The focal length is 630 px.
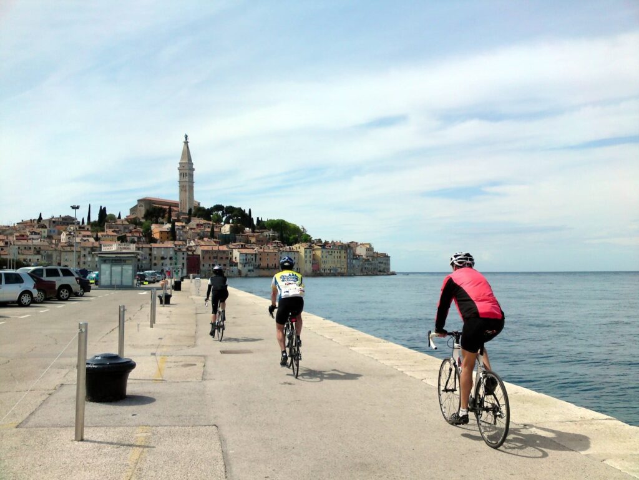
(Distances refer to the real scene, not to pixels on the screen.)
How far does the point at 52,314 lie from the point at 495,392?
2039 centimetres

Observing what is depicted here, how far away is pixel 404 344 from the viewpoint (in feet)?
81.8

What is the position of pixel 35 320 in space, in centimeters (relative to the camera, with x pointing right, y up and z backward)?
(-896, -253, -1983)

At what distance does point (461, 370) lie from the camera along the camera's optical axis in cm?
604

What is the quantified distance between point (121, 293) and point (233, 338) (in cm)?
2908

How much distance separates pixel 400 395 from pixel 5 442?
4.71m

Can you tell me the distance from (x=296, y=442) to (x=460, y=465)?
155 centimetres

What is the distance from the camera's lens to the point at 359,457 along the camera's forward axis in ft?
17.9

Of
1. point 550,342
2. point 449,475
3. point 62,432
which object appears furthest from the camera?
point 550,342

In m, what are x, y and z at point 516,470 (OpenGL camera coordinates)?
(1.61, -1.88, -5.13)

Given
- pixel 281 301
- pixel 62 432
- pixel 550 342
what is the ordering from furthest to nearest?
pixel 550 342 > pixel 281 301 > pixel 62 432

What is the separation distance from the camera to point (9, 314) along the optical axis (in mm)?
22328

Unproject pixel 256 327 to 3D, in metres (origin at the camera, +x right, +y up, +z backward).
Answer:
(-1.86, -2.58, -18.47)

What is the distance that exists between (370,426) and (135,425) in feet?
7.95

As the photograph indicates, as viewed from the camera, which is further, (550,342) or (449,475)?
(550,342)

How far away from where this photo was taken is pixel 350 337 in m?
16.1

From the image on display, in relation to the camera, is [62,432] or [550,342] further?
[550,342]

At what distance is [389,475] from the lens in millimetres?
4988

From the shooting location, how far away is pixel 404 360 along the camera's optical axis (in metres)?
11.7

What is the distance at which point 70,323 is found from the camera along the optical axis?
1897 centimetres

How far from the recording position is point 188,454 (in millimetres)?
5418

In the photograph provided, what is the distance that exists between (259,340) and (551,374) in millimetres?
9942

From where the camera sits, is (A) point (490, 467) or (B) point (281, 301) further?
(B) point (281, 301)
